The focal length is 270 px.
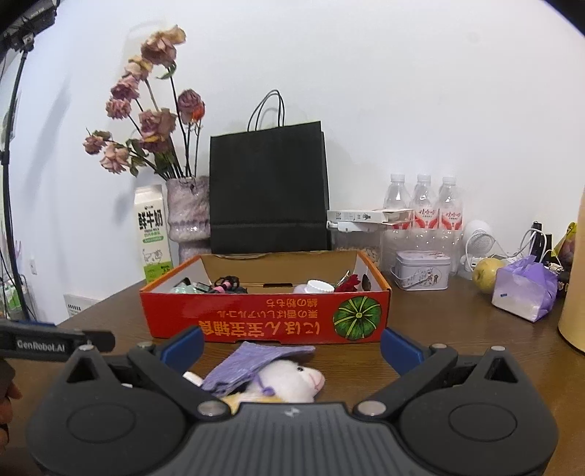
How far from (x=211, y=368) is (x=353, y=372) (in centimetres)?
15.8

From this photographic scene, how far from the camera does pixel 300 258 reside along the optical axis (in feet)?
1.732

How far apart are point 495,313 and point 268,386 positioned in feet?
1.284

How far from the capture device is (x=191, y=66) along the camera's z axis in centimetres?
59.2

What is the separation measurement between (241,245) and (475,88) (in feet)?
2.297

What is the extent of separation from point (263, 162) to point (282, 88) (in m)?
0.235

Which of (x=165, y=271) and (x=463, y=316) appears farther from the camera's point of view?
(x=165, y=271)

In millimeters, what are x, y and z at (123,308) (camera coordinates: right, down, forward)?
(-332, 86, 449)

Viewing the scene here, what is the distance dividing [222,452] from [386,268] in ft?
1.895

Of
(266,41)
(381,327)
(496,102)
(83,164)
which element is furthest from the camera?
(83,164)

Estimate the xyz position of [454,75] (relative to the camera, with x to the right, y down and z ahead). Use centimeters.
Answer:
(39.8, -46.4, 46.0)

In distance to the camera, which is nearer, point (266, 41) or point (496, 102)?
point (496, 102)

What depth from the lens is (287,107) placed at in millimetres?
580

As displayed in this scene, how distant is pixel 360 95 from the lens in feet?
1.758

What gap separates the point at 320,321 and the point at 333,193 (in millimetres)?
382

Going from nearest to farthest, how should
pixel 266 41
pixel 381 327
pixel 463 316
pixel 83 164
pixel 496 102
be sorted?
1. pixel 381 327
2. pixel 463 316
3. pixel 496 102
4. pixel 266 41
5. pixel 83 164

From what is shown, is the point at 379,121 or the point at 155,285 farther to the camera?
the point at 379,121

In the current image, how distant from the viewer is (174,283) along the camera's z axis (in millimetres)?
420

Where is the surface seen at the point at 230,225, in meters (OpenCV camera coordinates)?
(-0.134, -0.081, 0.565)

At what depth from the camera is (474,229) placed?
0.500 meters

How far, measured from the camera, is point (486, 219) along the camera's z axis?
0.537m

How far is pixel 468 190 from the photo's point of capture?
0.533 m

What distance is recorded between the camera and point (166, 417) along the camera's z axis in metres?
0.048
